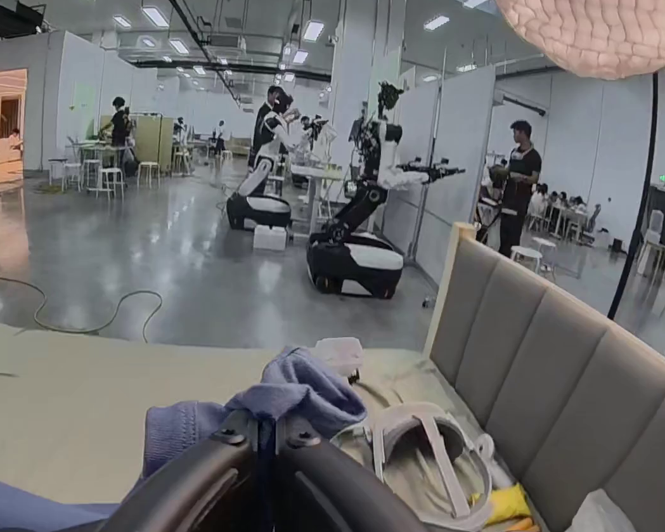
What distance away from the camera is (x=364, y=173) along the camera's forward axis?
2524 mm

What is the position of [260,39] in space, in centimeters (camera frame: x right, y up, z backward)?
(-129.0, 456.9, -622.4)

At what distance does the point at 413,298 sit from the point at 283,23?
252.29 inches

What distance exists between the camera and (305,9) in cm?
560.7

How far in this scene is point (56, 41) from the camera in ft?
13.90

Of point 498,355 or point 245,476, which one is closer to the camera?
point 245,476

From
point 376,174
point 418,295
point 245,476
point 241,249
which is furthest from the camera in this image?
point 241,249

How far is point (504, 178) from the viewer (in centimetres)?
352.9

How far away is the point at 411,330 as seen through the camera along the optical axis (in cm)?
221.3

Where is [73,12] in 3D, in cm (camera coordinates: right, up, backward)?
(-471.1, 492.7, -445.8)

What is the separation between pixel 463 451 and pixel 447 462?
102 millimetres

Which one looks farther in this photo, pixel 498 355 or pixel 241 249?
pixel 241 249

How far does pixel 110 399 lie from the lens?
61.3 centimetres

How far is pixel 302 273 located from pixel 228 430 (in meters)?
2.77

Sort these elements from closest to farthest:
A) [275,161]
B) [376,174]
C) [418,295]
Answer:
[376,174]
[418,295]
[275,161]

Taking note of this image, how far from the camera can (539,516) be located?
494mm

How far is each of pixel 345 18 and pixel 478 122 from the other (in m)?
4.00

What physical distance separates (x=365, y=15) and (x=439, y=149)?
353.8cm

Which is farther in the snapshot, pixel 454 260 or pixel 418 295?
pixel 418 295

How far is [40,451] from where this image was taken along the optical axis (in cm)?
42.8

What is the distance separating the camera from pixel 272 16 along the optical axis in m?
6.06

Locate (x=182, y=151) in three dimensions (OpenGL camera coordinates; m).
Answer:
(-2.661, 2.086, -5.867)

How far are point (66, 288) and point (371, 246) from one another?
7.165 feet
